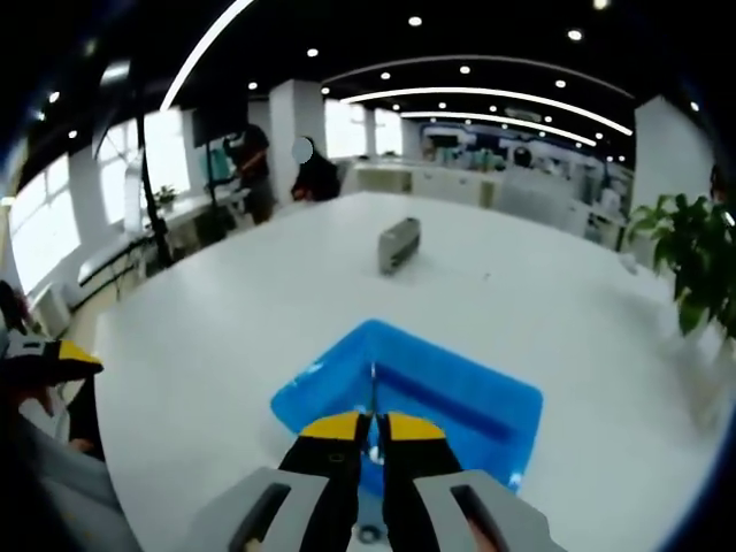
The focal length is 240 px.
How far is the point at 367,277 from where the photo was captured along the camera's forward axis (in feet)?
1.316

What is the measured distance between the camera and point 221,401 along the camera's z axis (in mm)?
199

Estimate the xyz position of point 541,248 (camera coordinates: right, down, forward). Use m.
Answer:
(0.438, -0.110, 0.510)

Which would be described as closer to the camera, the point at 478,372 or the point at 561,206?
the point at 478,372

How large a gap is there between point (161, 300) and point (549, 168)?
18.509 ft

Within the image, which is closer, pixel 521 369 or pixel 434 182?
pixel 521 369

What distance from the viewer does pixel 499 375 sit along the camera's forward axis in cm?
16.2

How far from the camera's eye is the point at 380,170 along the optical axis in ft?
9.468

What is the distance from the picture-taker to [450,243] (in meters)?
0.525

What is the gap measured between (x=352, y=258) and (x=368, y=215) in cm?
30.6

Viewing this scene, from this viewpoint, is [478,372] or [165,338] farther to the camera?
[165,338]

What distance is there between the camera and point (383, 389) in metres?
0.216

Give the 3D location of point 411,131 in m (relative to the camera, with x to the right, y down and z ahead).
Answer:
(0.970, -3.877, 4.924)

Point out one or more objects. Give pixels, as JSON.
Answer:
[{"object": "tweezers", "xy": [374, 389]}]

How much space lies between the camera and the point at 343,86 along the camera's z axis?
314.1 centimetres

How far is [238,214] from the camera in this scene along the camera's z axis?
1870 mm

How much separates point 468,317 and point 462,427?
16.1cm

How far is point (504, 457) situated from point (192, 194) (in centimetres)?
429.2
